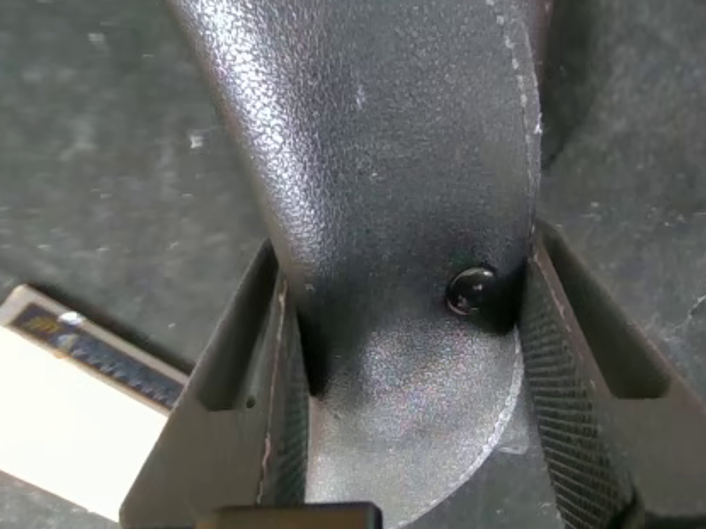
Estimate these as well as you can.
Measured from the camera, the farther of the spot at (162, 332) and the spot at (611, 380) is the spot at (162, 332).
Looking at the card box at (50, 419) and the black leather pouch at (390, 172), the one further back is the card box.
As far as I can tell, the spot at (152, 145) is 13.0 centimeters from the camera.
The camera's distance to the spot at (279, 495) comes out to 7.5 centimeters.
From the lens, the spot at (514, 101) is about 8.4 centimeters away.
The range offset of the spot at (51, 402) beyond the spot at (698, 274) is 3.4 centimeters.
